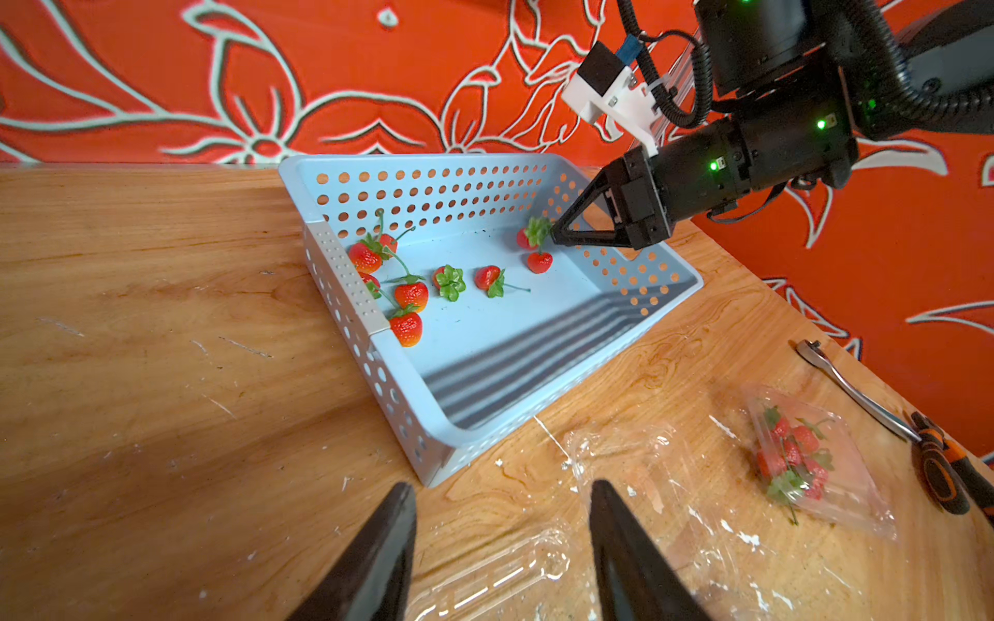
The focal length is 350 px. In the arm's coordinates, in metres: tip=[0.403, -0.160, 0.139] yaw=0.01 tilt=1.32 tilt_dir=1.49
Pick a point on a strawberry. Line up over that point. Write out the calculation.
Strawberry: pixel (540, 260)
Going straight down, the gripper lands at: (423, 593)
Offset right in the image ~ 0.079 m
Offset up in the image ~ 0.267 m
Image right, in the arm's axes = (cos(yaw), sin(yaw)) = (cos(0.01), sin(0.01)) = (1.000, 0.010)
Image up, in the arm's axes = (-sin(yaw), cos(yaw)) = (-0.010, 1.000)
Move = offset right * image right + offset up * image up = 0.079 * (1.000, 0.010) + 0.267 * (-0.010, 1.000) = (0.076, 0.268) m
Target = tip + move = (0.403, -0.160) + (0.076, 0.268) = (0.479, 0.108) m
Distance to move = sqrt(0.076**2 + 0.268**2) = 0.279 m
Already lined up (within 0.02 m)? 0.279 >= 0.02, so no
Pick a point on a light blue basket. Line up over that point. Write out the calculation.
Light blue basket: pixel (502, 354)
Going straight down, the gripper lands at: (423, 593)
Offset right in the image ~ 0.040 m
Offset up in the image ~ 0.149 m
Image right, in the arm's axes = (cos(yaw), sin(yaw)) = (cos(0.01), sin(0.01)) = (1.000, 0.010)
Image up, in the arm's axes = (-sin(yaw), cos(yaw)) = (-0.010, 1.000)
Move = offset right * image right + offset up * image up = 0.040 * (1.000, 0.010) + 0.149 * (-0.010, 1.000) = (0.039, 0.149) m
Target = tip + move = (0.403, -0.160) + (0.039, 0.149) = (0.442, -0.011) m
Distance to move = sqrt(0.039**2 + 0.149**2) = 0.154 m
Already lined up (within 0.02 m)? 0.154 >= 0.02, so no
